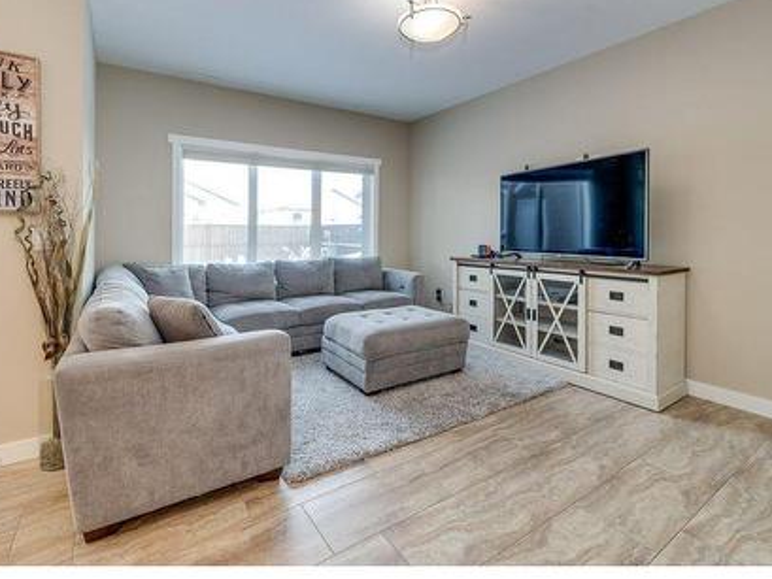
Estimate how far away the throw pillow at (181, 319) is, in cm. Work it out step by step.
Endpoints: (152, 322), (219, 322)
Physical span ~ 28.0 cm
Span in the image = 219 - 152 = 67 px
Focal length ~ 390 px
Depth = focal length * physical span / span in the image = 390 * 28.0 / 67 = 163.0 cm
